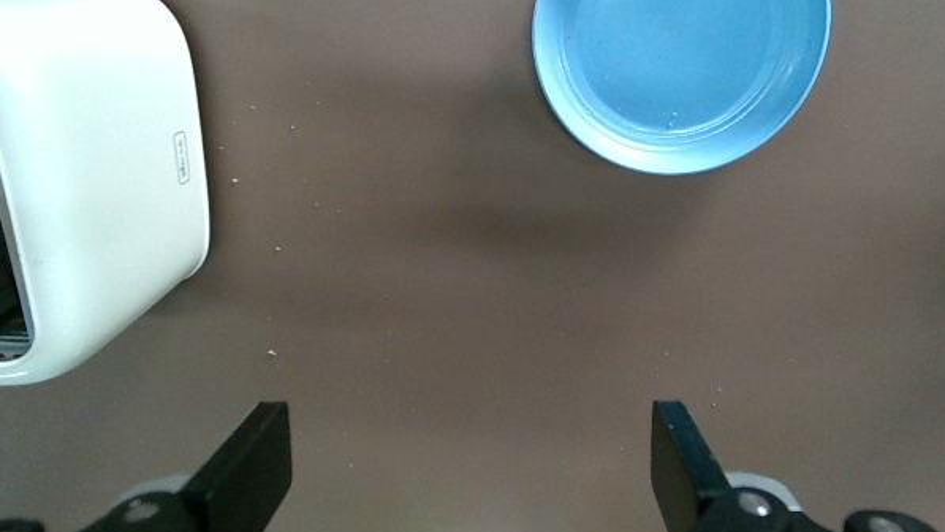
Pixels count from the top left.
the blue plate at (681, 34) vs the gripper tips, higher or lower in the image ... higher
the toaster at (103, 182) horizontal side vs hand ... left
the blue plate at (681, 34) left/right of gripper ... right
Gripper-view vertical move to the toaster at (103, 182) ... up
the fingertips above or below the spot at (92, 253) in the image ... below
